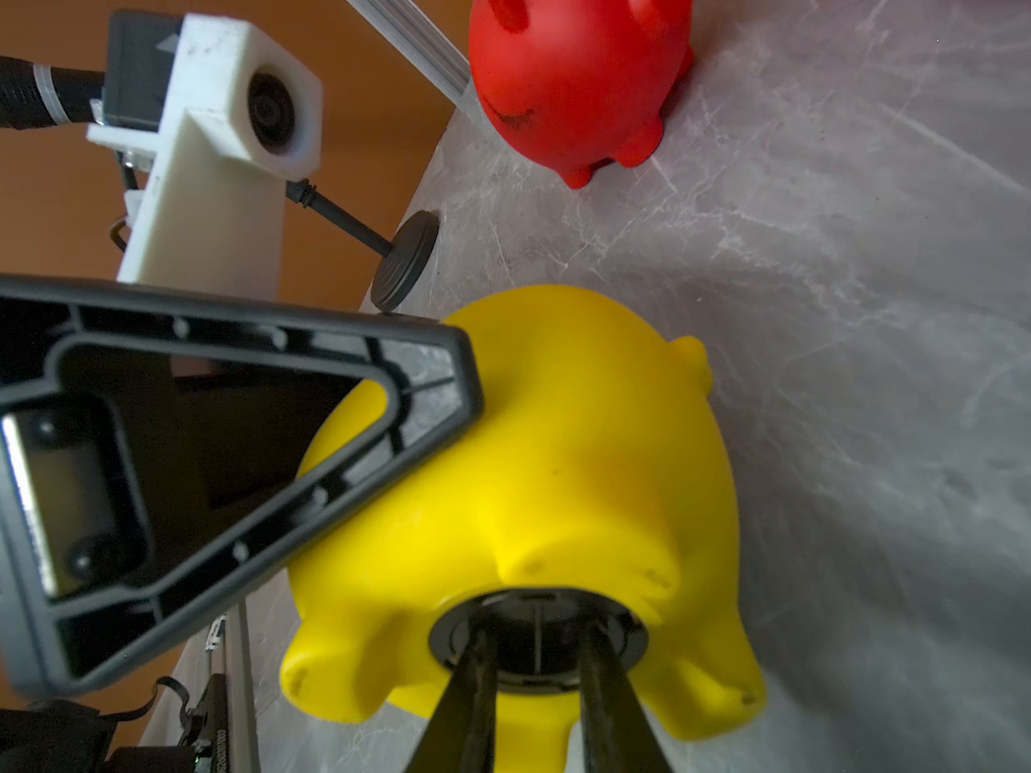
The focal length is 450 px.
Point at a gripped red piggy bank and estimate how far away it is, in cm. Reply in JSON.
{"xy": [577, 65], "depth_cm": 19.6}
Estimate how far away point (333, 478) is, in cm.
7.7
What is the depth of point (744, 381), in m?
0.149
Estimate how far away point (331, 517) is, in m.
0.075
